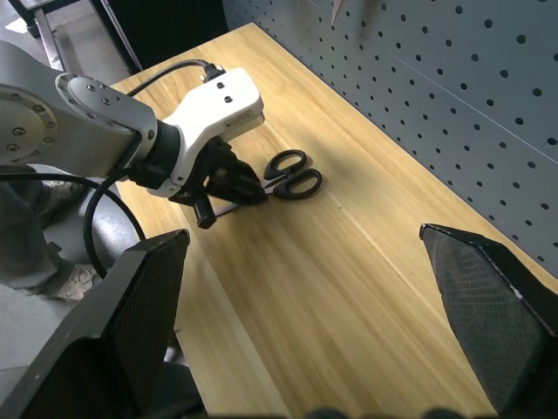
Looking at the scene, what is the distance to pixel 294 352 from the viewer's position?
0.893 feet

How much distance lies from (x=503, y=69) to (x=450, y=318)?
0.689 feet

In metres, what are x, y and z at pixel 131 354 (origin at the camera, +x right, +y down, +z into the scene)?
(-0.029, 0.028, 0.067)

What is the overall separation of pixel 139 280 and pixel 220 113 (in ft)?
0.661

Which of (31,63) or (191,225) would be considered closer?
(31,63)

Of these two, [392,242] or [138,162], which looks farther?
[392,242]

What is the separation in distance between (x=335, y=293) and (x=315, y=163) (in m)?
0.145

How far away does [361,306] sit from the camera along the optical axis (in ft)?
0.931

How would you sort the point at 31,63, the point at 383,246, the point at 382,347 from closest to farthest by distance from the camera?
the point at 31,63, the point at 382,347, the point at 383,246

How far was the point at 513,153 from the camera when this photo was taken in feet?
0.827

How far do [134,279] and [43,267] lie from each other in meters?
1.018

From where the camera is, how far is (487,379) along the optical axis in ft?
0.243

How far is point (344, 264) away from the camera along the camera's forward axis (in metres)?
0.305

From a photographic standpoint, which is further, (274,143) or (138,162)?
(274,143)

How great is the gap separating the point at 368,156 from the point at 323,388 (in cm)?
22.9

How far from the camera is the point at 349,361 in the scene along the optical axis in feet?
0.864

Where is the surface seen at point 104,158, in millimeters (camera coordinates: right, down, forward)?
(-117, -36, 230)

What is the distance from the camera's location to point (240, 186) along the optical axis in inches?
12.31

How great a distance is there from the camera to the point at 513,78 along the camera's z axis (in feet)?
0.732

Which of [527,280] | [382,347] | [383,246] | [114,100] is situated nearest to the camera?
[527,280]

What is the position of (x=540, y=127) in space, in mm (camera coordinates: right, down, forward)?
(173, -56, 224)

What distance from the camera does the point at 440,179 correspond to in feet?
1.105

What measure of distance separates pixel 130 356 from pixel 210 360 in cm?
23.0
